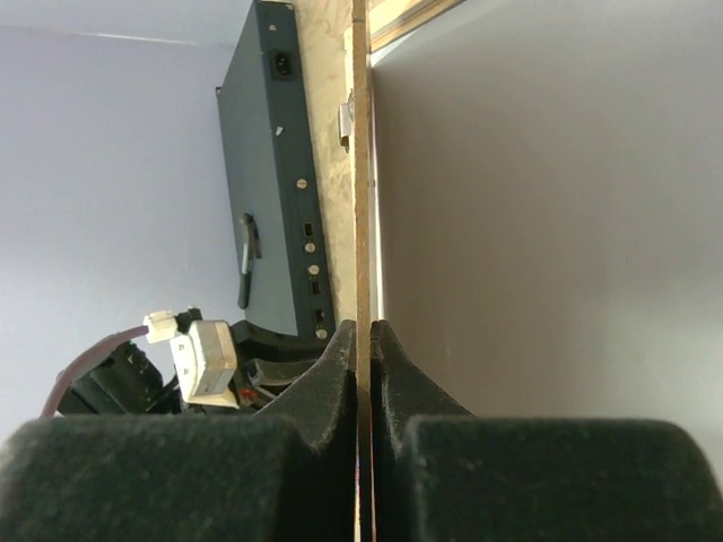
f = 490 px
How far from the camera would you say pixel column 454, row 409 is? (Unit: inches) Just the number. 3.2
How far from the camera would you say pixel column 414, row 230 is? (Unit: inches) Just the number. 14.0
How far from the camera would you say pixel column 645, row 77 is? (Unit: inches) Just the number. 7.4
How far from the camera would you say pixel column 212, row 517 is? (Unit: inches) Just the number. 1.2
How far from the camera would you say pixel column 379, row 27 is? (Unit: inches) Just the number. 14.4
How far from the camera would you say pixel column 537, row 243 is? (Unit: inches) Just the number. 9.8
